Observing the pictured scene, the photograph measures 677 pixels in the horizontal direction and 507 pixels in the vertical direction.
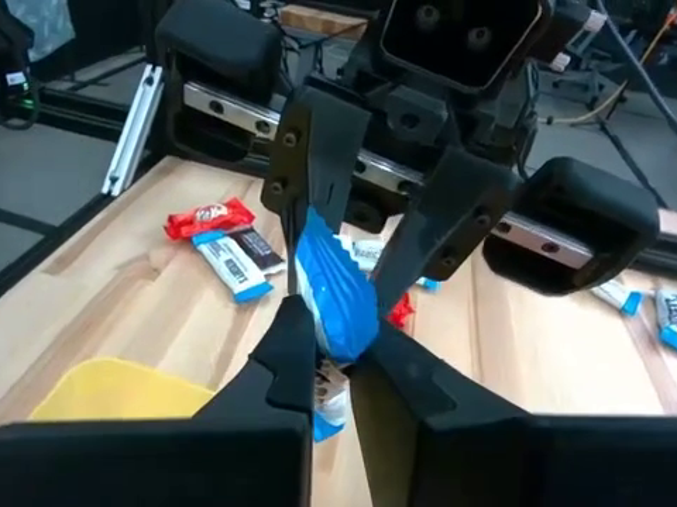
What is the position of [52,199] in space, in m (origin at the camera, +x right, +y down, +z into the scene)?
(-1.188, -0.226, 1.806)

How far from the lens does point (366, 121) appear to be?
152mm

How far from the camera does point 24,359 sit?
29.5cm

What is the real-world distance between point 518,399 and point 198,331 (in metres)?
0.247

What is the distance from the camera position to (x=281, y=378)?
0.069 metres

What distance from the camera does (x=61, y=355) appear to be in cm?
30.4

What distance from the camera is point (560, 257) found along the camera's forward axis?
0.598ft

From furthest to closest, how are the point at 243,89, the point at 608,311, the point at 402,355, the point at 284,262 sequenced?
1. the point at 608,311
2. the point at 284,262
3. the point at 243,89
4. the point at 402,355

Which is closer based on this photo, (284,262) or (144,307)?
(144,307)

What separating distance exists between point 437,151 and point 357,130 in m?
0.038

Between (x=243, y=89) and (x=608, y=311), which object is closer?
(x=243, y=89)

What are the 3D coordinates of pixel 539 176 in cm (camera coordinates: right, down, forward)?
(7.5, -2.9, 17.7)

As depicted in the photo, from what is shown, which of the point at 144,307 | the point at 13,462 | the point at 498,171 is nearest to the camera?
the point at 13,462

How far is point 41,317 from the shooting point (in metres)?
0.325

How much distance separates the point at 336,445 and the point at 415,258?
0.632ft

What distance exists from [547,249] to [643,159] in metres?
3.592

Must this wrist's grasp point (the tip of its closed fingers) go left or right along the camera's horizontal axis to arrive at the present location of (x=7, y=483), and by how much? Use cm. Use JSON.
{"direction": "left", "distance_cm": 2.8}

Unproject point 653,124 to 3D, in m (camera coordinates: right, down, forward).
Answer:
(2.505, -1.031, 3.833)

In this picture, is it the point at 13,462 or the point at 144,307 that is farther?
the point at 144,307

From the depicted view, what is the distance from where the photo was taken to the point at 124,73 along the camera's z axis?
124.85 inches

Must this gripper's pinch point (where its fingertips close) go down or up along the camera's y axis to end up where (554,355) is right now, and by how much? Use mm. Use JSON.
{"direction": "down", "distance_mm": 67}

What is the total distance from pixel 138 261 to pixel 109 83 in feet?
10.351

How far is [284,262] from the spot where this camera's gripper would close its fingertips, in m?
0.316

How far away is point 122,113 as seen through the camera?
0.581m

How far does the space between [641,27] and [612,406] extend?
382.0 centimetres

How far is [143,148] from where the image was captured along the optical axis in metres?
0.536

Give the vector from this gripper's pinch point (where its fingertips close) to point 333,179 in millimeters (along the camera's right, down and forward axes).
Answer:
(-3, -42, 41)
